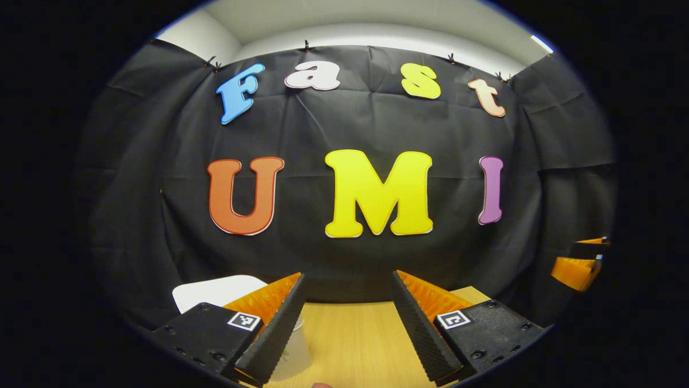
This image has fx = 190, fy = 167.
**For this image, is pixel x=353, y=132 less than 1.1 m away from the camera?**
yes

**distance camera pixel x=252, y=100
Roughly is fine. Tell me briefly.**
0.58 m, roughly.

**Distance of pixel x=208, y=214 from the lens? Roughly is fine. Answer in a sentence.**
It's 0.53 m away.

